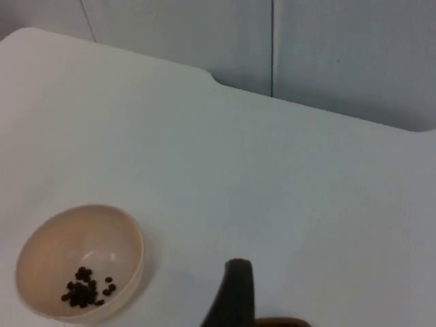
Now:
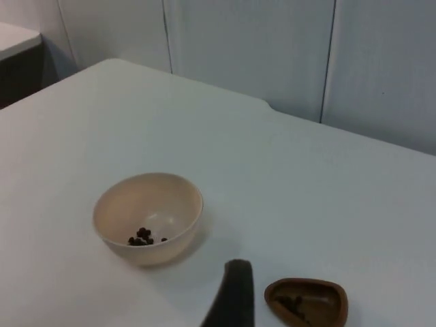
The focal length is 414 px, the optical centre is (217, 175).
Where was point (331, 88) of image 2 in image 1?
[279, 55]
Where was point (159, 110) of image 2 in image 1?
[86, 97]
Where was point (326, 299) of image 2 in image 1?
out of view
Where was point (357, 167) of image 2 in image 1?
[315, 152]
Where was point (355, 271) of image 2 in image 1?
[322, 293]
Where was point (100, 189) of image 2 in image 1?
[26, 219]
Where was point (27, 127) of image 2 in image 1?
out of view
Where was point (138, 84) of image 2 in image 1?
[57, 62]
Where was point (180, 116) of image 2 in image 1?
[112, 103]
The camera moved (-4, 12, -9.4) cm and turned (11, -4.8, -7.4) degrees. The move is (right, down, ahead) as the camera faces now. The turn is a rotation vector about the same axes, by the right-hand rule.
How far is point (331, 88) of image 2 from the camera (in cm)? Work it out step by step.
Same point in image 1: (279, 55)
Lens distortion: small
Without the rotation = (279, 55) rotated by (-11, 4.8, 7.4) degrees = (322, 147)
Disparity in y = 147 - 88 = 59 px
Pixels from centre = 147 - 175 = -28 px
Depth = (focal length * move down - pixels from centre * move ahead) / disparity = (414 * 12 - (-28) * (-9.4)) / 59 = (4968 - 263.2) / 59 = 4704.8 / 59 = 79.7 cm
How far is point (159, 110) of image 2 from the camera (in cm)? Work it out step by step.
Same point in image 1: (86, 97)
Lens distortion: small
Without the rotation = (86, 97) rotated by (-11, 4.8, 7.4) degrees = (131, 165)
Disparity in y = 165 - 110 = 55 px
Pixels from centre = 165 - 175 = -10 px
Depth = (focal length * move down - pixels from centre * move ahead) / disparity = (414 * 12 - (-10) * (-9.4)) / 55 = (4968 - 94) / 55 = 4874 / 55 = 88.6 cm
